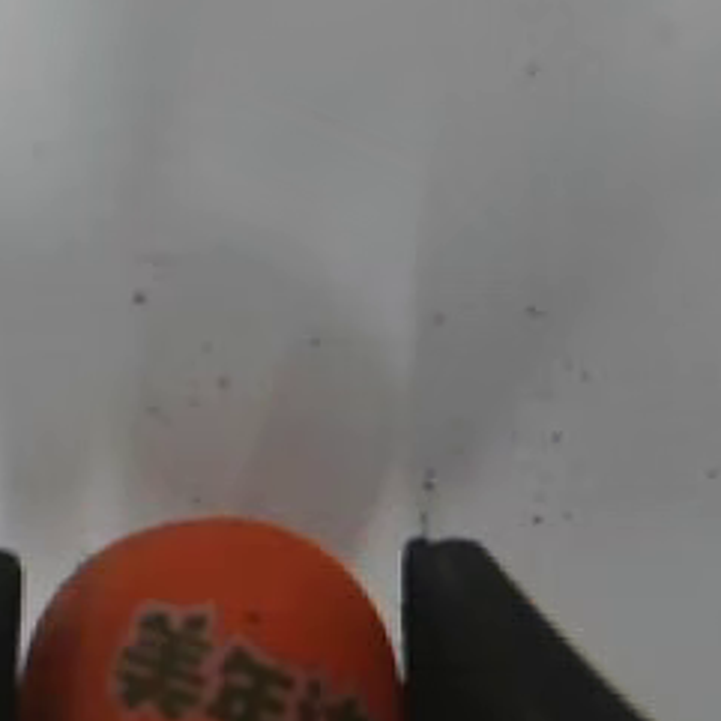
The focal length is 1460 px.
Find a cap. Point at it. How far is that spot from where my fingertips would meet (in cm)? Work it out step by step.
Where the fingertips would meet: at (220, 668), depth ≈ 12.1 cm
Cap: at (216, 710), depth ≈ 10.4 cm
Ahead = object depth − fingertip depth = 10.4 − 12.1 = -1.7 cm
Right of the fingertips ≈ 0.0 cm
Down from the fingertips ≈ -0.1 cm
Total distance = √(ahead² + right² + down²) = √((-1.7)² + 0.0² + (-0.1)²) = 1.7 cm
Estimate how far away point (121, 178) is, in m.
0.126
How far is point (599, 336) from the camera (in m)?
0.130
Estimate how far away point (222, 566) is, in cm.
10.9
